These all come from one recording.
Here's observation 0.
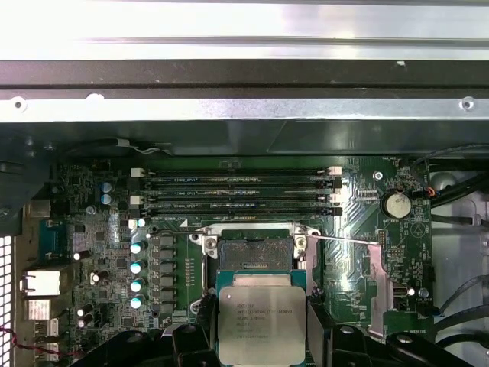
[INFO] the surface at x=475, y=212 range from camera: 0.261 metres
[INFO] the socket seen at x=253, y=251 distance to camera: 0.238 metres
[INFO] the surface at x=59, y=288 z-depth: 0.208 metres
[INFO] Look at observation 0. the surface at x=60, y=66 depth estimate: 0.090 metres
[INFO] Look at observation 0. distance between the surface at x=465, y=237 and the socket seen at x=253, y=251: 0.186 metres
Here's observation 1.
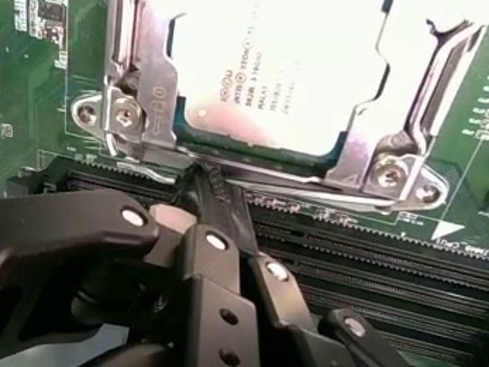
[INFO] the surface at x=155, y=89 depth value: 0.143 metres
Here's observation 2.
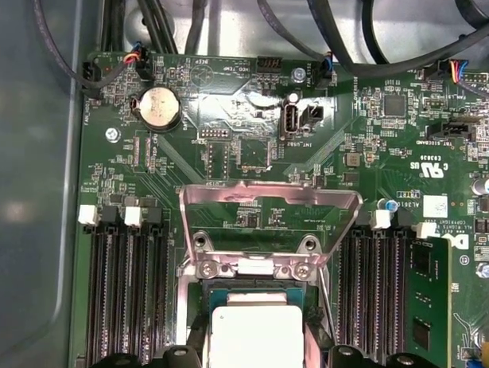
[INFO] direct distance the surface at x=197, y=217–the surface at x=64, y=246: 0.065 metres
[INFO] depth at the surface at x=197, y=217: 0.160 metres
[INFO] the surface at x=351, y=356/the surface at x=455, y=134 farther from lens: the surface at x=455, y=134
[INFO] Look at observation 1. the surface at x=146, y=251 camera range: 0.111 metres
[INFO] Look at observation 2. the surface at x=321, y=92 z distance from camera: 0.168 metres
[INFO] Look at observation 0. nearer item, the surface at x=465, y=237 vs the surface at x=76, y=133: the surface at x=76, y=133
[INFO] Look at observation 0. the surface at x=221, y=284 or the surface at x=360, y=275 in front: the surface at x=221, y=284
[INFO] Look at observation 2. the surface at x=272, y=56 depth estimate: 0.163 metres
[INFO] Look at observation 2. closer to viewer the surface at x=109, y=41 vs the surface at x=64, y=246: the surface at x=64, y=246
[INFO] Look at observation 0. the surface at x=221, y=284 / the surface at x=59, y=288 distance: 0.132 metres
